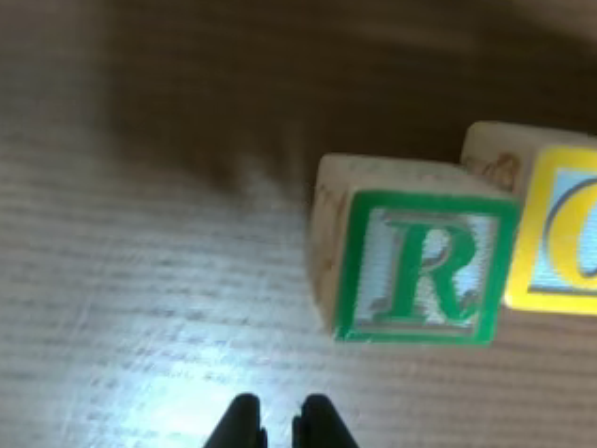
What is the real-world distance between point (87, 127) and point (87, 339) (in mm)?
47

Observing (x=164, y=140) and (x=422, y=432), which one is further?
(x=422, y=432)

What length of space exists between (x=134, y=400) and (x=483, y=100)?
10.1 centimetres

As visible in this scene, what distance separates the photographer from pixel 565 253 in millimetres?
109

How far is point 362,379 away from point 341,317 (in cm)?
4.7

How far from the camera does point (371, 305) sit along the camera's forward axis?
10.5 centimetres

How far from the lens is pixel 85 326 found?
132mm

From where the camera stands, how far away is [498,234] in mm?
105

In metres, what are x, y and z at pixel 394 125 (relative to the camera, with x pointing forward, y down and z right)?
(0.129, -0.021, 0.020)

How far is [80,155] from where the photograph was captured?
0.398 feet

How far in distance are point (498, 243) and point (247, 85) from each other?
0.186 feet

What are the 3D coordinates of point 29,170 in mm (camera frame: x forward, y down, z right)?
(121, -11, -54)

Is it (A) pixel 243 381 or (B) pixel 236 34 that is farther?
(A) pixel 243 381

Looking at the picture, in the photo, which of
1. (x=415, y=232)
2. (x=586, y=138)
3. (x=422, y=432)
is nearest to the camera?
(x=415, y=232)

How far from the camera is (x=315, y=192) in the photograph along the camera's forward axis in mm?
127

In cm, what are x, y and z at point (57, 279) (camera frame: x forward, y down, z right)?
(12.8, 1.2, -5.1)

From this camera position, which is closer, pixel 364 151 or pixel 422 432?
pixel 364 151

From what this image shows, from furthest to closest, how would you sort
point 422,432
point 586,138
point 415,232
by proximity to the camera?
point 422,432
point 586,138
point 415,232

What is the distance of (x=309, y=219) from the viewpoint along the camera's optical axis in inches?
5.21

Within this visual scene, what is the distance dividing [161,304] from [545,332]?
0.299 ft

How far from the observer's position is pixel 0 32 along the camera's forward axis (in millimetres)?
113

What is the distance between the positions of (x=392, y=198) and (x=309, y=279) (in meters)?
0.04

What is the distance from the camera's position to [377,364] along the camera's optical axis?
145 mm
